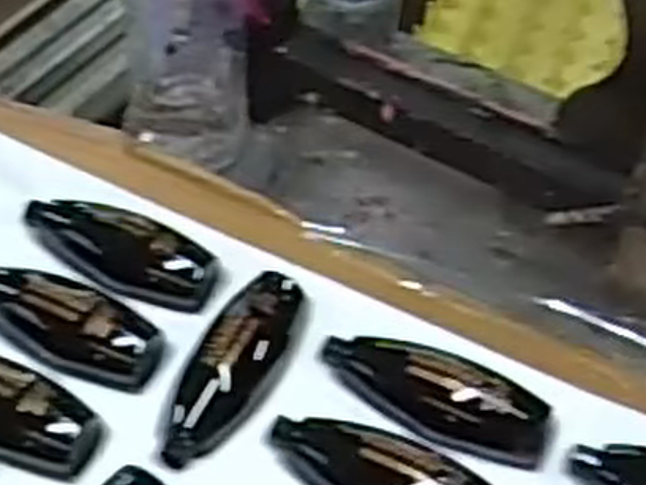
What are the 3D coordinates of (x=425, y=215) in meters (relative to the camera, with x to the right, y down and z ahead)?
(0.056, -0.015, 0.649)

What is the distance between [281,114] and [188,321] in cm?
18.5

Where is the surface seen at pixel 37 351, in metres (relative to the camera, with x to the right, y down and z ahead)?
(-0.134, 0.051, 0.547)

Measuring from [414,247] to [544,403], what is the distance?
0.141 m

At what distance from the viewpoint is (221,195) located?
25.01 inches

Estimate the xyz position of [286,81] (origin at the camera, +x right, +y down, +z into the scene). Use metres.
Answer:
(-0.020, -0.090, 0.650)

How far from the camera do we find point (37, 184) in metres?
0.598

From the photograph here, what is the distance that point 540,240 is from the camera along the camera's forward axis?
2.095 ft

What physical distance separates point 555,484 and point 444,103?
8.44 inches

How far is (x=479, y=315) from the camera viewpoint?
0.603 meters

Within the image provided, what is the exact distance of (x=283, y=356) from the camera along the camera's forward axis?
543 millimetres

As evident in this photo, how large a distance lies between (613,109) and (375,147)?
14.1cm

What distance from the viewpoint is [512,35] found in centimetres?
105.3

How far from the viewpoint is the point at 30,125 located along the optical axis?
66.1 cm

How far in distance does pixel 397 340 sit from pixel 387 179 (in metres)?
0.141

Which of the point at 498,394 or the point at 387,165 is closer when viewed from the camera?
the point at 498,394

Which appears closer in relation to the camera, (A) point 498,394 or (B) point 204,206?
(A) point 498,394

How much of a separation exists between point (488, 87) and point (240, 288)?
25.1 cm

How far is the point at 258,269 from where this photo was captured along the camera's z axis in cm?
56.4

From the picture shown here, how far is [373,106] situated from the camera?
0.629 metres
